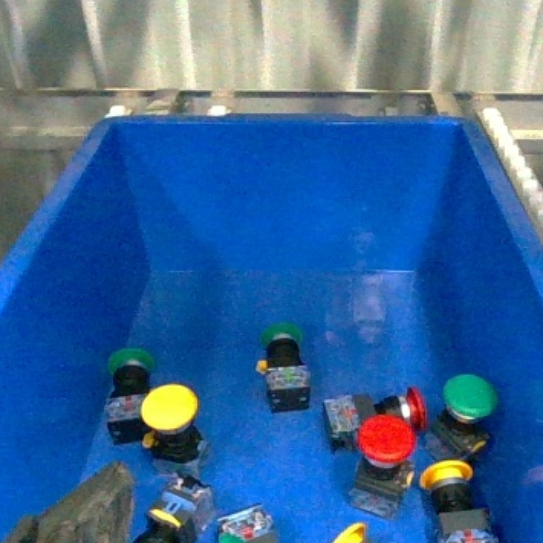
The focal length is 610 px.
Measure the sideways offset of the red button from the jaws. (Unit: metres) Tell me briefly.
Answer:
Roughly 0.036 m to the right.
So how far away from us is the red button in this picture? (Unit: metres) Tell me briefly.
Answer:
Approximately 0.415 m.
